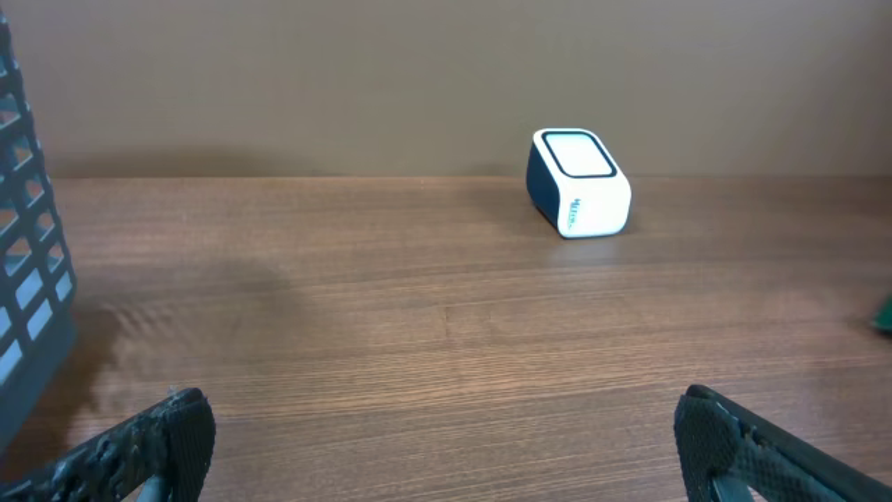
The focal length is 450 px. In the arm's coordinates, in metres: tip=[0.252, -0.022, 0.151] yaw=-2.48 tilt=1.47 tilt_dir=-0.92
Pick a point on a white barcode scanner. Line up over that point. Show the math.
White barcode scanner: pixel (577, 183)
Where the gripper would land: below the picture
Error right in the picture ≈ 0.146 m
Error up in the picture ≈ 0.382 m
Picture right, in the arm's axes = (cos(yaw), sin(yaw)) = (cos(-2.48), sin(-2.48)) = (-0.789, -0.614)
Picture up, in the arm's axes = (-sin(yaw), cos(yaw)) = (0.614, -0.789)
Move = error right × picture right + error up × picture up = 0.146 × (-0.789, -0.614) + 0.382 × (0.614, -0.789) = (0.119, -0.391) m
New position = tip + move = (0.252, -0.022) + (0.119, -0.391) = (0.371, -0.413) m
Length of the move = √(0.119² + (-0.391)²) = 0.409 m
Lined up to begin with (within 0.02 m)? 0.409 ≥ 0.02, so no
